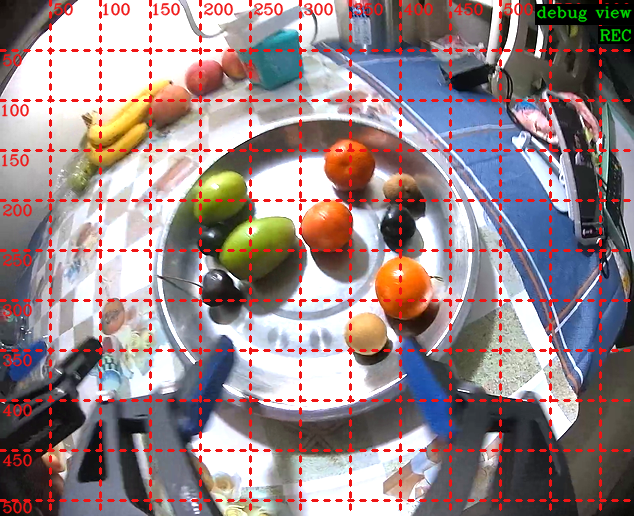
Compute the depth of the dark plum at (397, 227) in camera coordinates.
Approx. 0.156 m
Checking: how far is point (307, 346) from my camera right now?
Approx. 0.155 m
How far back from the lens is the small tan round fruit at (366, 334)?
Approx. 0.134 m
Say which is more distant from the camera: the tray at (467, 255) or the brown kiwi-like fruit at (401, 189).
The brown kiwi-like fruit
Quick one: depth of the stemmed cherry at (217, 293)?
Approx. 0.160 m
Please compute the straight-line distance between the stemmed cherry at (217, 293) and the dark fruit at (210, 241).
Approx. 0.042 m
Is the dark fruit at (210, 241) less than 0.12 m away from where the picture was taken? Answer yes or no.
No
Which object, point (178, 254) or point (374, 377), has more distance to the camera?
Point (178, 254)
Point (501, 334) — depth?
Approx. 0.133 m
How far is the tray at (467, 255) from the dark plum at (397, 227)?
Approx. 0.051 m
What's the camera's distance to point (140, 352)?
Approx. 0.172 m
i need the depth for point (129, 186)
Approx. 0.259 m
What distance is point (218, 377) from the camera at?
Approx. 0.085 m
